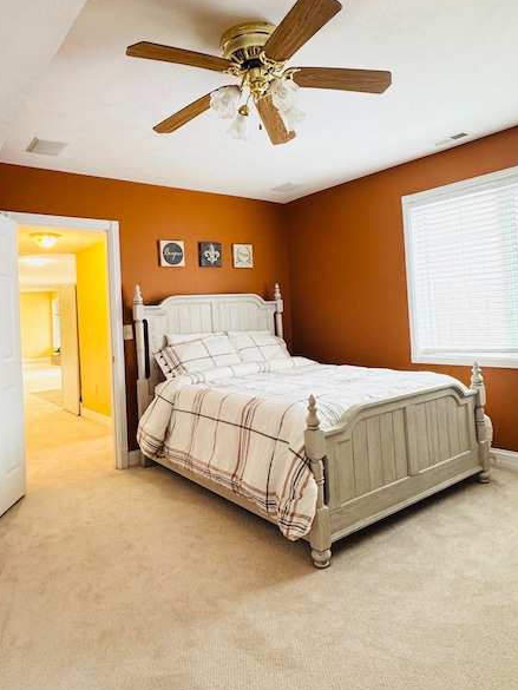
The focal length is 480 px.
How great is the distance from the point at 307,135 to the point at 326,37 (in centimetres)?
124

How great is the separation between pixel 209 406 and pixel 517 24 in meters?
2.70

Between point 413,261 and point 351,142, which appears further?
point 413,261

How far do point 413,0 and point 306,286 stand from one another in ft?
11.5

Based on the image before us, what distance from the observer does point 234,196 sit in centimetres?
501

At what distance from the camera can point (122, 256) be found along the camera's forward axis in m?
4.25

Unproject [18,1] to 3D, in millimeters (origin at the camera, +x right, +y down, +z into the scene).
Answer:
(-743, -1062, 1402)

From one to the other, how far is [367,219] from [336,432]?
8.89 ft

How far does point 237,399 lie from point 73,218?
2.21 meters

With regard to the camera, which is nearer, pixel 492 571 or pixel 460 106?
pixel 492 571

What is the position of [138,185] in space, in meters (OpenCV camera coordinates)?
(-1.11, -1.49, 4.35)

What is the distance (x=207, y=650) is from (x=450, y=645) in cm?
90

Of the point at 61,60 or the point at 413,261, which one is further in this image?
the point at 413,261

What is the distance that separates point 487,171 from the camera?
3.58 m

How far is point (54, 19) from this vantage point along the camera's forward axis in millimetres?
1500

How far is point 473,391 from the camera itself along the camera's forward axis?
3.35 metres

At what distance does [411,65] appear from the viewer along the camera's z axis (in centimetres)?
240

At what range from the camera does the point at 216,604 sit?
7.25 feet

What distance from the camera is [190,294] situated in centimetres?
469

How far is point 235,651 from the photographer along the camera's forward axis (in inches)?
75.0

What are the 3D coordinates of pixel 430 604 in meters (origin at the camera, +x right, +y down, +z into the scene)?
(0.72, 1.08, 2.13)

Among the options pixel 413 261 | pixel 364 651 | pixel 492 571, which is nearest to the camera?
pixel 364 651

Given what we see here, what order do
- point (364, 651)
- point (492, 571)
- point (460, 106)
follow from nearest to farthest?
point (364, 651), point (492, 571), point (460, 106)
